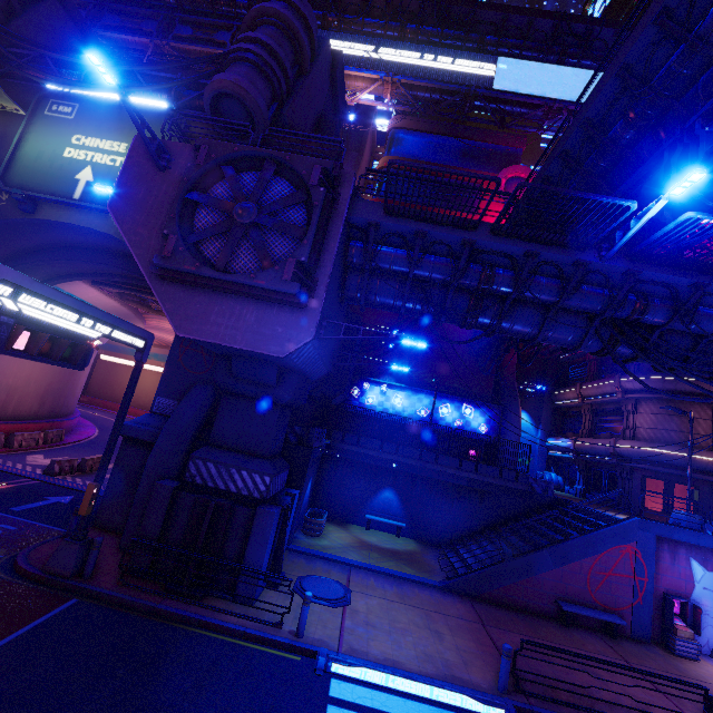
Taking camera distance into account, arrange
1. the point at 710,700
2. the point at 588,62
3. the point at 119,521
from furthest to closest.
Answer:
the point at 588,62 > the point at 119,521 > the point at 710,700

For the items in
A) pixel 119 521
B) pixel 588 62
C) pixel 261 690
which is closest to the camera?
pixel 261 690

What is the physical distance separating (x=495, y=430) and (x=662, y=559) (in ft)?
45.6

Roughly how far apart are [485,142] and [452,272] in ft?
105

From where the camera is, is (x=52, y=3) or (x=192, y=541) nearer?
(x=192, y=541)

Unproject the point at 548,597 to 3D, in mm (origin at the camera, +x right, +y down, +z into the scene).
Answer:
(8031, 10080, 14898)

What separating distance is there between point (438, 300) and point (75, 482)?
66.3ft

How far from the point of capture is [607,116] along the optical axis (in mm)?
12953

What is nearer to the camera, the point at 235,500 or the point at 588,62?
the point at 235,500

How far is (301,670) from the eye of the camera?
8672 millimetres

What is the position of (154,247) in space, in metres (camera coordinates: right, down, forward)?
(-6.07, -3.26, 10.70)

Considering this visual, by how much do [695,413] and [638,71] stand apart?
20920 millimetres

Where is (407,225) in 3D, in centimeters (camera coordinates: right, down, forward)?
(159, -409, 1115)

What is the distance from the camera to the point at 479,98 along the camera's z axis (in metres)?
34.5

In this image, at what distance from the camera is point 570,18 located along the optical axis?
33188mm

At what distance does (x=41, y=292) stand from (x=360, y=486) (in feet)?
60.9

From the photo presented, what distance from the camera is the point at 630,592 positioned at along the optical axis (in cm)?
1487

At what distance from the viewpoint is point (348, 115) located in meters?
53.9

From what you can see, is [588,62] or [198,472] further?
[588,62]

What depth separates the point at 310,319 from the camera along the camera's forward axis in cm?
1012

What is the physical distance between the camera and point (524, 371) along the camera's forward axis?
119 feet

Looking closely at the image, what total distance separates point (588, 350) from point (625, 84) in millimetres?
8847

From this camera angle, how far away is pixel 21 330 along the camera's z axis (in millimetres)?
7293
